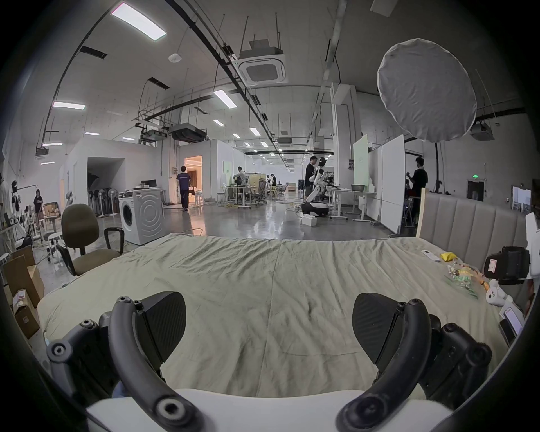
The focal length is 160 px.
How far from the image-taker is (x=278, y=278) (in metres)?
0.582

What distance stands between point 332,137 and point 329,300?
763.6 cm

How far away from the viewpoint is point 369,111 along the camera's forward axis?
5.172m

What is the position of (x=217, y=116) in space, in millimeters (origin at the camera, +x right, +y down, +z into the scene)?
(-2458, -4720, 6306)

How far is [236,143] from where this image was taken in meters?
7.461

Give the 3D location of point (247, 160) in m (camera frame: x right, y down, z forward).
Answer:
(-1.096, -2.736, 7.404)

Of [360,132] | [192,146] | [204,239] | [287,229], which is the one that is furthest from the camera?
[192,146]

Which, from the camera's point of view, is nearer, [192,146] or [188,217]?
[188,217]

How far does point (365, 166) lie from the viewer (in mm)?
3396

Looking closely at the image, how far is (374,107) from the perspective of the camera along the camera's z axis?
5.018m

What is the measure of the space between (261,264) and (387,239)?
2.947ft

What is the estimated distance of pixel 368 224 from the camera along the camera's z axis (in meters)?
3.191

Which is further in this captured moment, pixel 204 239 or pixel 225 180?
pixel 225 180

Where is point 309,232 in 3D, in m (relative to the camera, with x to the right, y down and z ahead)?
(0.695, 0.286, 2.778)

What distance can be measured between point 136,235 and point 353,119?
24.067ft

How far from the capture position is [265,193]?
6652mm

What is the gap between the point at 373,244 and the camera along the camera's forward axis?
2.842 ft

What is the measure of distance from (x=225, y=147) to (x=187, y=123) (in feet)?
7.376

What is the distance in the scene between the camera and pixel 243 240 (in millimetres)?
1012

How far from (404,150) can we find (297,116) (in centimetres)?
610.1

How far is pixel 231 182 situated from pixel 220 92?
447.0 centimetres

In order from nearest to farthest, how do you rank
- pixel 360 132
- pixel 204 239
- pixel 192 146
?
pixel 204 239 < pixel 360 132 < pixel 192 146

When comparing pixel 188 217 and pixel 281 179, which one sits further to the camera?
pixel 281 179
